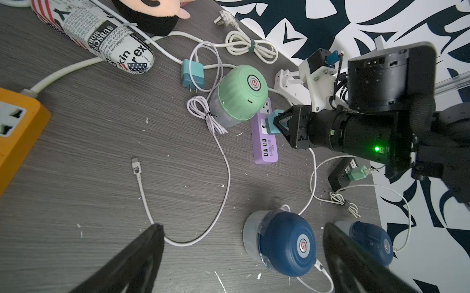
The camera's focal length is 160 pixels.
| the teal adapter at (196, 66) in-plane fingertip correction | left: 86 millimeters and up: 64 millimeters |
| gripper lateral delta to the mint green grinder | right: 3 millimeters |
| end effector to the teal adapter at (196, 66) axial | 299 millimeters |
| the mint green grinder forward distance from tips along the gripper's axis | 211 millimeters |
